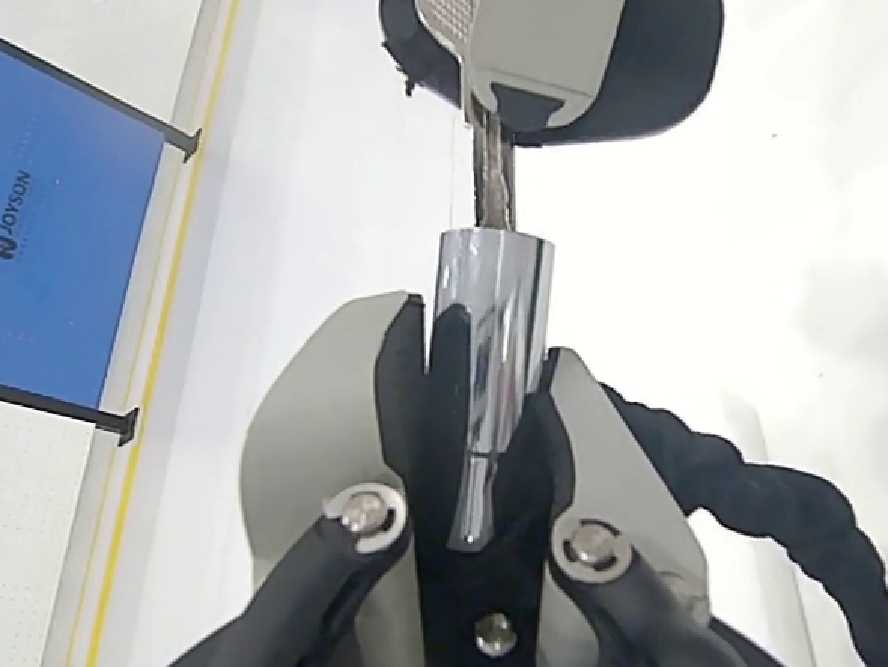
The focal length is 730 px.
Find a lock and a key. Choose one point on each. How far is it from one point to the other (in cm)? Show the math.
Lock: at (494, 368), depth ≈ 10.7 cm
Key: at (494, 182), depth ≈ 11.4 cm
Gap across the image ≈ 2.9 cm
Depth gap = 11.4 - 10.7 = 0.7 cm
Total distance = √(gap across the image² + depth gap²) = √(2.9² + 0.7²) = 3.0 cm
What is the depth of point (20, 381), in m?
2.757
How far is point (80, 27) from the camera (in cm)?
318.9
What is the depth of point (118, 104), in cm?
323.8
